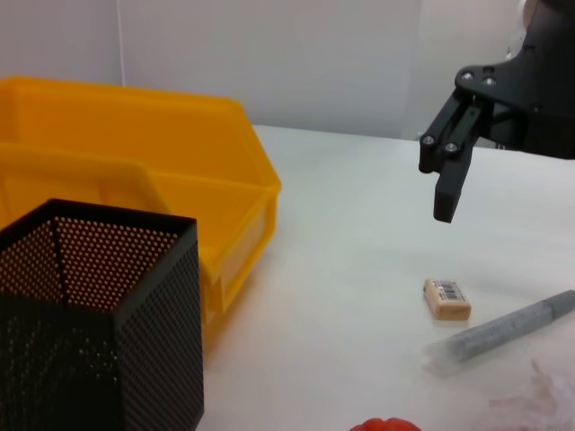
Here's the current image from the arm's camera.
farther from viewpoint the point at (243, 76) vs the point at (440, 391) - The point at (243, 76).
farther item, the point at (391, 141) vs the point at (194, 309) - The point at (391, 141).
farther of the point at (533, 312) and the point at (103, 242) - The point at (533, 312).
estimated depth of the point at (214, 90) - 773 millimetres.
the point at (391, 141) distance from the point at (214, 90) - 260 millimetres.
